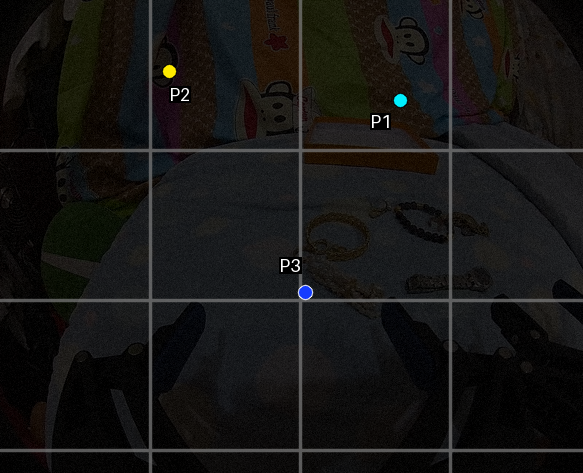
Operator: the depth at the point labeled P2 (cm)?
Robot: 45 centimeters
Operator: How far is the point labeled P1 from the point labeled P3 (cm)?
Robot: 57 centimeters
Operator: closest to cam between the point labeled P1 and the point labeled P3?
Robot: the point labeled P3
